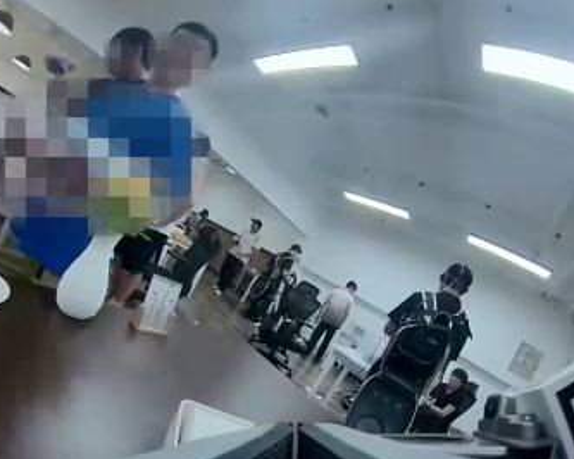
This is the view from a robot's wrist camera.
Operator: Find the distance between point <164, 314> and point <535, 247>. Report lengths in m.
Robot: Roughly 4.584 metres
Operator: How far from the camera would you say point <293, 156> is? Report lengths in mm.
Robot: Roughly 4982 millimetres
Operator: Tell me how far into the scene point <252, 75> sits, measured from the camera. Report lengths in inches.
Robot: Roughly 142.8 inches
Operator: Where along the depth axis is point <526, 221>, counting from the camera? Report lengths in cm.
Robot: Roughly 280.4 centimetres
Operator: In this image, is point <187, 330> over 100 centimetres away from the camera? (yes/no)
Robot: No
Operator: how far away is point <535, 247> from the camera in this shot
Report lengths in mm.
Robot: Roughly 2967 millimetres
